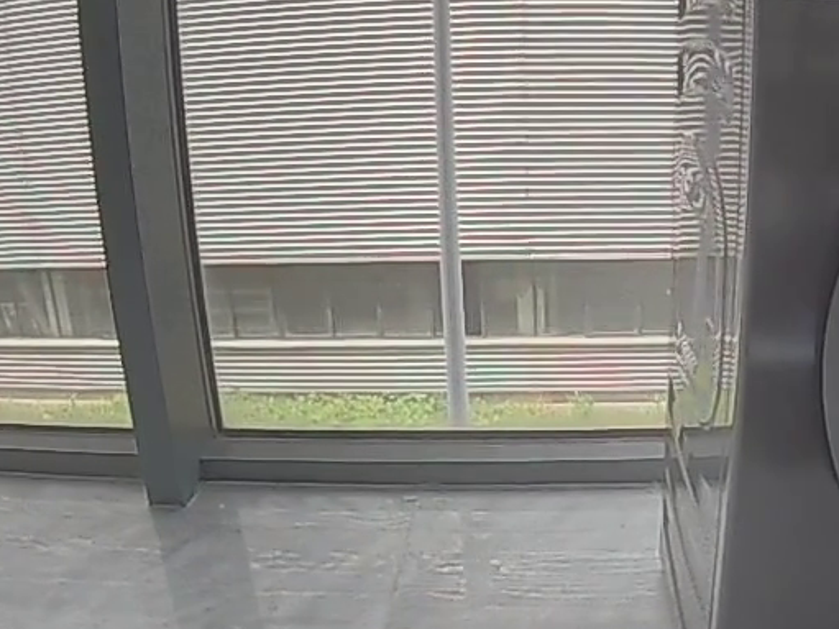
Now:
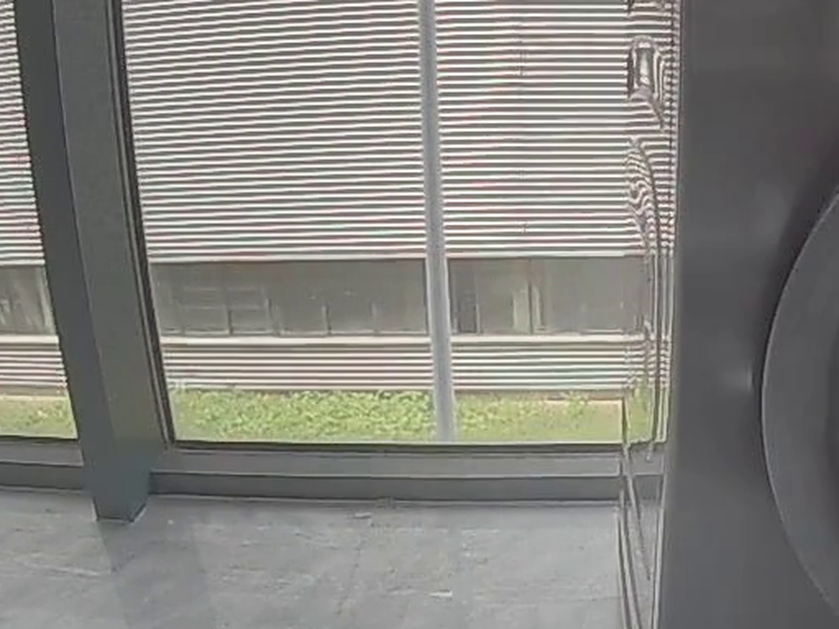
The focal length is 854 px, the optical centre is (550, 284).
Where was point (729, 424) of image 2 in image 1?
[791, 410]
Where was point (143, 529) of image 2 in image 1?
[196, 514]
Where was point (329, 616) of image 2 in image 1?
[384, 593]
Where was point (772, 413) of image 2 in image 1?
[829, 381]
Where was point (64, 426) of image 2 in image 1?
[113, 416]
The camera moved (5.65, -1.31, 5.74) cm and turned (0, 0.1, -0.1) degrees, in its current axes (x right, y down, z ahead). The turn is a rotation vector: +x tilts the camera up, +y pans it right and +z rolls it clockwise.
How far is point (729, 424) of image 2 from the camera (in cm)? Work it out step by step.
In image 1: (791, 410)
Lens distortion: small
With the camera's turn undone = (791, 410) rotated by (0, -0.1, 0.1) degrees = (789, 410)
Disparity in x = 789 - 729 = 60 px
Pixels from centre = 789 - 550 = 239 px
Depth = (focal length × move right - pixels from centre × move ahead) / disparity = (854 × 5.65 - 239 × 5.74) / 60 = (4825.1 - 1371.86) / 60 = 3453.24 / 60 = 57.6 cm
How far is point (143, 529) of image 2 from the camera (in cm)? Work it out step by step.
In image 1: (196, 514)
Lens distortion: too large to triangulate
Estimated depth ≈ 117.0 cm
